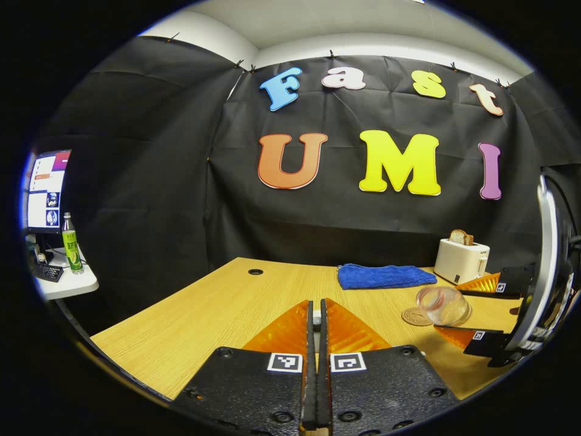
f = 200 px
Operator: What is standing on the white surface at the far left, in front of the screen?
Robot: It is a green bottle.
Operator: For the blue cloth @ [384, 276] and the round coaster @ [416, 317], whose distance to the camera is larger?
Robot: The blue cloth.
Operator: How far from the camera would you say the toaster @ [461, 260] is, in centimeters?
Robot: Approx. 40.8 cm.
Operator: Which one is closer to the lens, point [333, 236] or point [397, 349], in this image?
Robot: Point [397, 349].
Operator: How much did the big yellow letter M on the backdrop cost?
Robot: Can't tell from the photo.
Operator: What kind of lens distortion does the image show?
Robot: It has a strong fisheye look, with a curved view and dark corners.
